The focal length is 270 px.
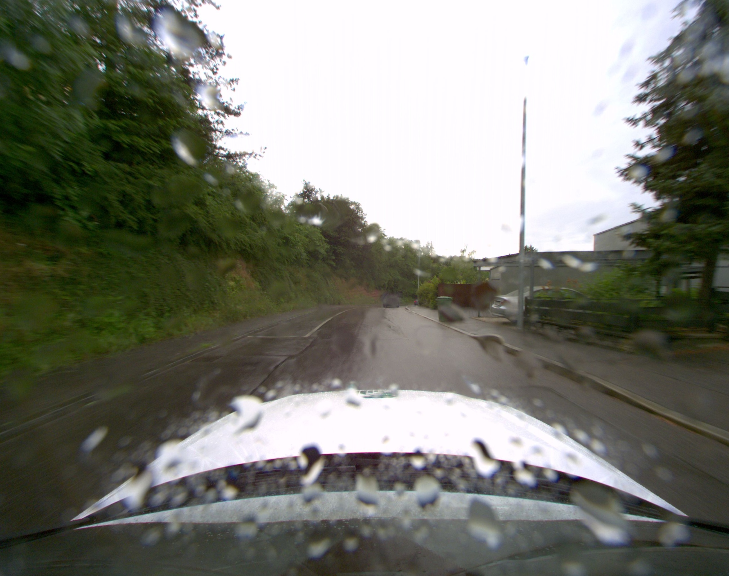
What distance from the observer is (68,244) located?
6.05 meters

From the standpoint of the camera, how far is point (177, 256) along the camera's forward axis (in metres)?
9.15

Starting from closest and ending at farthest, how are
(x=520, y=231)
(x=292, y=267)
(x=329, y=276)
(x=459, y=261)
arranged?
(x=520, y=231), (x=292, y=267), (x=329, y=276), (x=459, y=261)

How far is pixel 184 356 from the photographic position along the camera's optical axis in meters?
5.66

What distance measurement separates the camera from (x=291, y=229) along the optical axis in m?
22.7

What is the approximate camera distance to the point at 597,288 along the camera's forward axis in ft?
22.4

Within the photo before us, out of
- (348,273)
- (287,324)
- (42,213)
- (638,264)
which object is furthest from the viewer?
(348,273)

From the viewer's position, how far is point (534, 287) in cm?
985

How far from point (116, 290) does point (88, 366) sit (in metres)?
2.37

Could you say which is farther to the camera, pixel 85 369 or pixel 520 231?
pixel 520 231

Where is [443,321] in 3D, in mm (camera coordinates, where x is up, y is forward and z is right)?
(-1523, 12161, 3318)

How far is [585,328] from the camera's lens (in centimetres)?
604

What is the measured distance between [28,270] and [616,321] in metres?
11.4

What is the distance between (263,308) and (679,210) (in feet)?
48.6

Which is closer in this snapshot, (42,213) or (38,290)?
(38,290)

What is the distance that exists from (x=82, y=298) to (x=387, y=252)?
63853mm

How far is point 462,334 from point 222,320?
28.8 feet

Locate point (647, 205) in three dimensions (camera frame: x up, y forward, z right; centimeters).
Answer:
(169, 578, 589)

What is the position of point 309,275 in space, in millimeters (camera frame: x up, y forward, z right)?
(1073, 27925, -6126)

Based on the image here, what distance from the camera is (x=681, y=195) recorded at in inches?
207

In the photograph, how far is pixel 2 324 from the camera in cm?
431

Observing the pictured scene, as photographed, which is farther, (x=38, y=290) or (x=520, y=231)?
(x=520, y=231)

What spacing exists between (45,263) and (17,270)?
477mm
